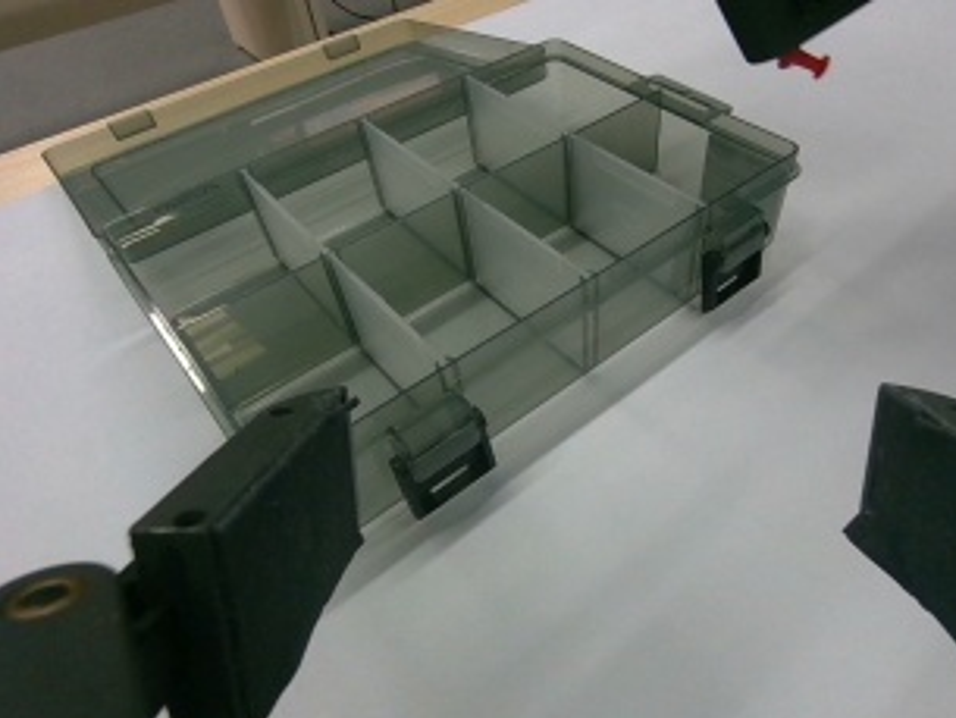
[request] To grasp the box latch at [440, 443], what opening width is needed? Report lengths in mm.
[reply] I'd estimate 26 mm.
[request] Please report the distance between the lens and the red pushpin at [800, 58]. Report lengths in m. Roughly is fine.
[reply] About 0.19 m from the camera.
